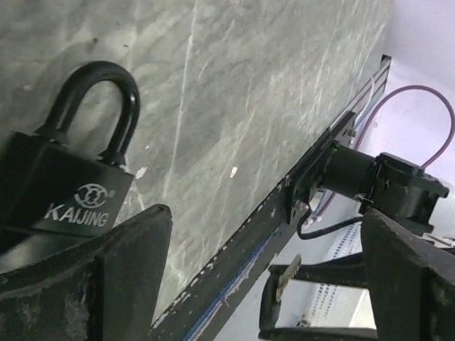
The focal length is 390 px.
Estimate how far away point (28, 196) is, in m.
0.13
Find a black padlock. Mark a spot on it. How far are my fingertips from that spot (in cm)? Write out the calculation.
Where the fingertips would meet: pixel (265, 213), depth ≈ 14.9 cm
Black padlock: pixel (56, 191), depth ≈ 14.1 cm
Forward = object depth − fingertip depth = 14.1 − 14.9 = -0.8 cm
Right of the fingertips ≈ -7.6 cm
Down from the fingertips ≈ -0.9 cm
Distance = √(forward² + right² + down²) = √((-0.8)² + (-7.6)² + (-0.9)²) = 7.7 cm
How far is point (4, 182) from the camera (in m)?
0.14
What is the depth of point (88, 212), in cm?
15.6
